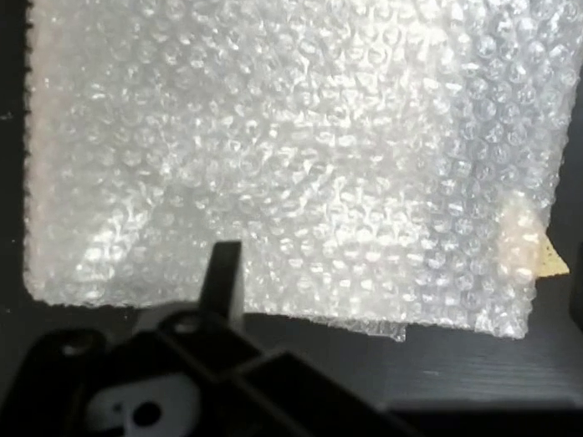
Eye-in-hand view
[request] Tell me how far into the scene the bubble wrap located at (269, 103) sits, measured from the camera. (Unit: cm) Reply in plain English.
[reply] Depth: 32.7 cm.
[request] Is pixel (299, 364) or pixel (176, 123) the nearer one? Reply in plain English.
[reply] Going with pixel (299, 364).
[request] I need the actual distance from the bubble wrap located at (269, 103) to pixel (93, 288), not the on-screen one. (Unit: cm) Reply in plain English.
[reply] ~15.7 cm
